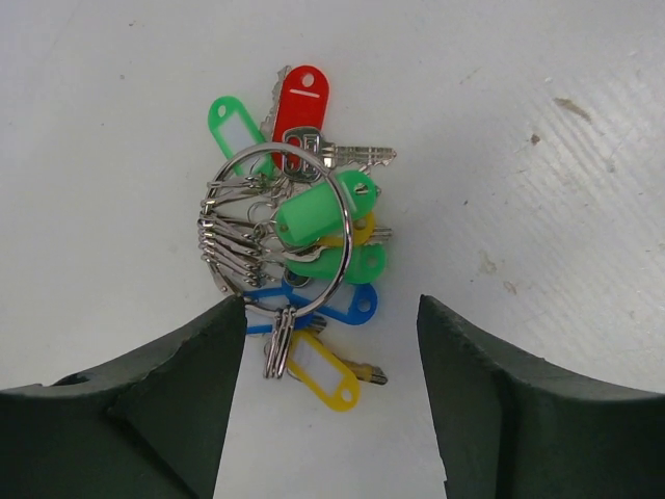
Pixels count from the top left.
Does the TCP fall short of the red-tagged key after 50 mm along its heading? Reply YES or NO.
YES
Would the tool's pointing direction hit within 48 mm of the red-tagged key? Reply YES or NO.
YES
